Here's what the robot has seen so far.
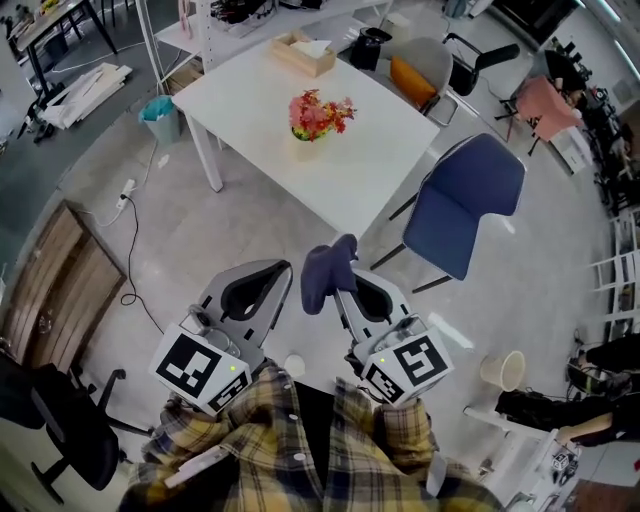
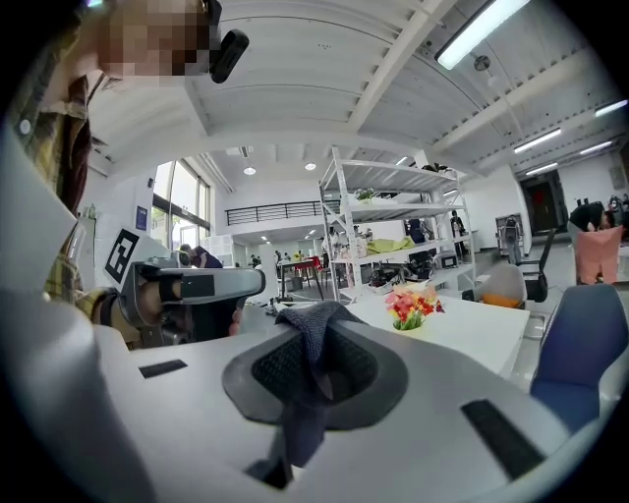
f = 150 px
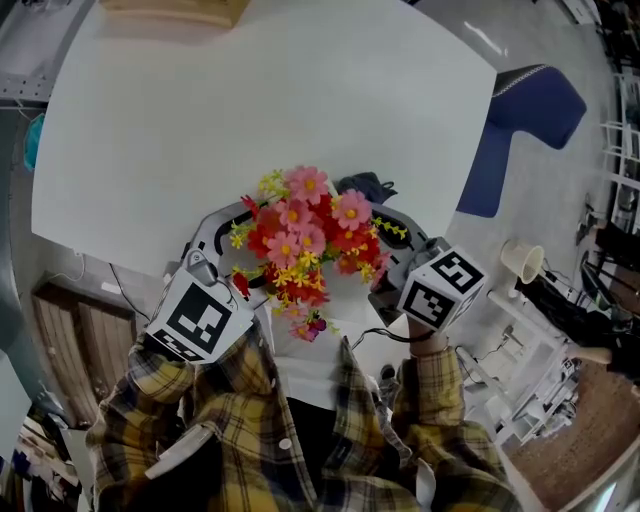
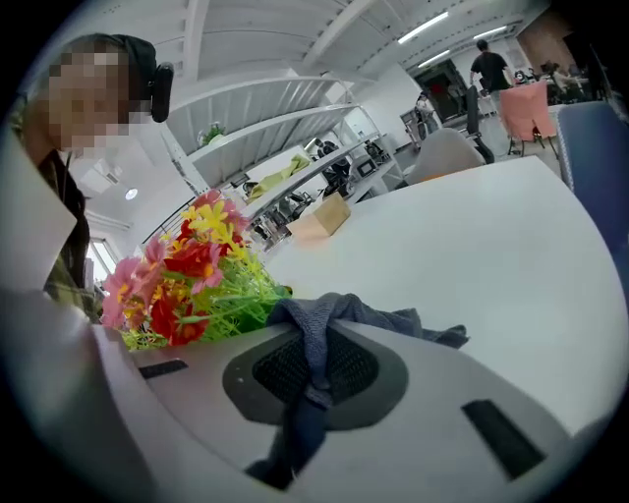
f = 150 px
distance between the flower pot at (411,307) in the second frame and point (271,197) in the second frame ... 25.2 ft
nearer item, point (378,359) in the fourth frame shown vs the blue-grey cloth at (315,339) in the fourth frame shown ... Point (378,359) in the fourth frame shown
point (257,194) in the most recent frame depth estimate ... 3.3 ft
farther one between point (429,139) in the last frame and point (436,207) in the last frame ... Point (429,139) in the last frame
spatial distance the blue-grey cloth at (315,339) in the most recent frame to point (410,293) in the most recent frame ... 0.4 ft
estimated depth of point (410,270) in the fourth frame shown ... 0.6 ft
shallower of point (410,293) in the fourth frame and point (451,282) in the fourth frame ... Point (451,282) in the fourth frame
